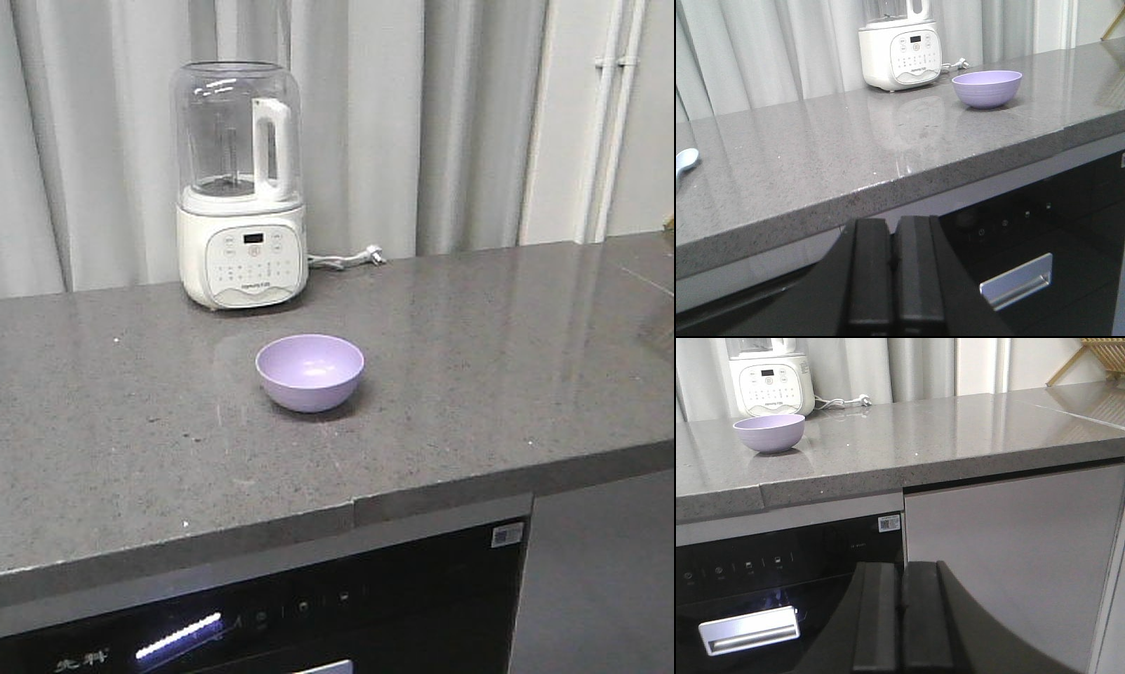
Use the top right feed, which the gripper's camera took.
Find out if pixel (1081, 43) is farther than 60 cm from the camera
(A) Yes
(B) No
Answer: (A) Yes
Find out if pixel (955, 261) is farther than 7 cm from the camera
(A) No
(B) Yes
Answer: (B) Yes
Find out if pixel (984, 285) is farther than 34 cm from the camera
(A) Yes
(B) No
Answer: (A) Yes
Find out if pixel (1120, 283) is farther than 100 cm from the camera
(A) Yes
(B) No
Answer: (B) No
